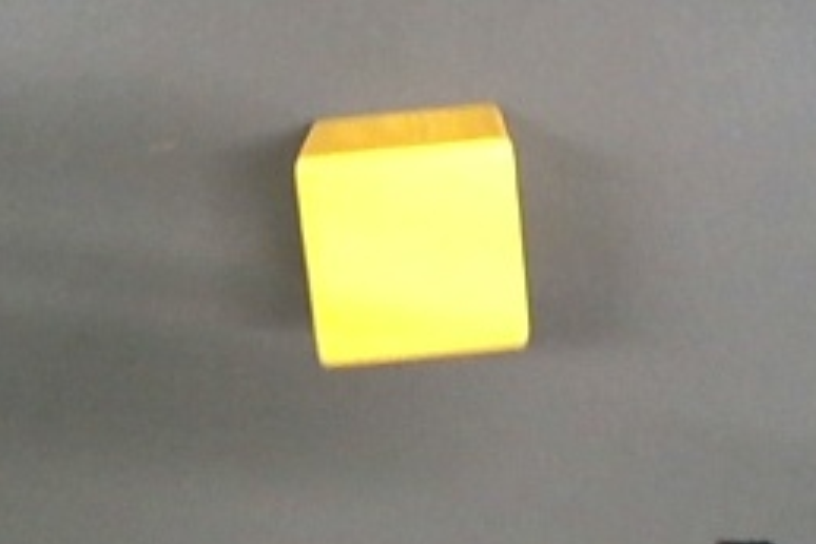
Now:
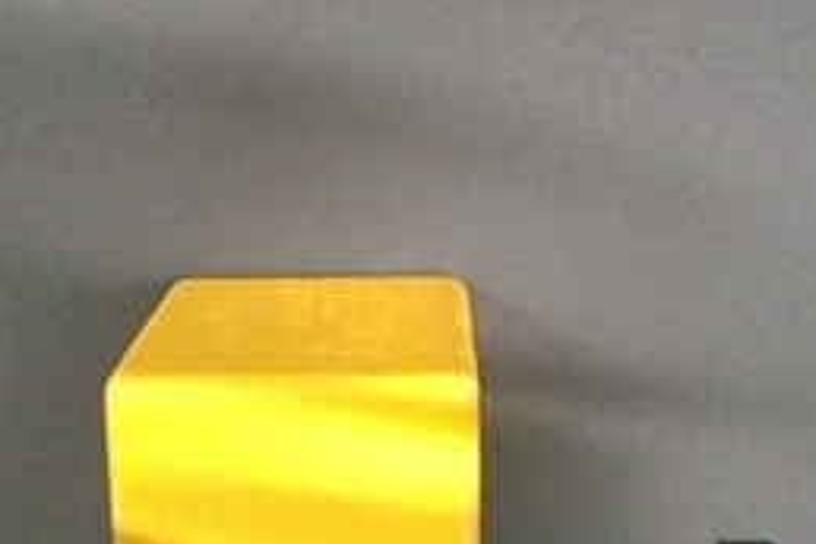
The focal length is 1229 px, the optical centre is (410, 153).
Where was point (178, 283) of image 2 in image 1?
[316, 121]
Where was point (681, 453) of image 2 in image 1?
[655, 213]
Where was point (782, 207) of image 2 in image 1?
[707, 41]
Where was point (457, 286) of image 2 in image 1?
[494, 106]
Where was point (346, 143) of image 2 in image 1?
[415, 24]
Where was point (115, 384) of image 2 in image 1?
[300, 163]
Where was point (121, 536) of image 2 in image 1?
[311, 255]
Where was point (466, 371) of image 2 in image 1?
[503, 136]
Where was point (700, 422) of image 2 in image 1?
[666, 191]
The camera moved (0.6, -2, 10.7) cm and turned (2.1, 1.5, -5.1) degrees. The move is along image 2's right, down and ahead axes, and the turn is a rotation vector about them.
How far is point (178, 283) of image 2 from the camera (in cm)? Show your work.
Match in image 1: (316, 121)
Lens distortion: small
Without the rotation = (316, 121) rotated by (-2.1, -1.5, 5.1) degrees = (285, 156)
Parallax in y = 156 - 283 = -127 px
Pixels from centre = 156 - 153 = 3 px
Depth = (focal length * move down - pixels from centre * move ahead) / parallax = (1229 * (-2) - 3 * 10.7) / (-127) = (-2458 - 32.1) / (-127) = -2490.1 / (-127) = 19.6 cm
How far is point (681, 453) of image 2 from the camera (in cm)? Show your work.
Match in image 1: (655, 213)
Lens distortion: small
Without the rotation = (655, 213) rotated by (-2.1, -1.5, 5.1) degrees = (614, 278)
Parallax in y = 278 - 453 = -175 px
Pixels from centre = 278 - 153 = 125 px
Depth = (focal length * move down - pixels from centre * move ahead) / parallax = (1229 * (-2) - 125 * 10.7) / (-175) = (-2458 - 1337.5) / (-175) = -3795.5 / (-175) = 21.7 cm
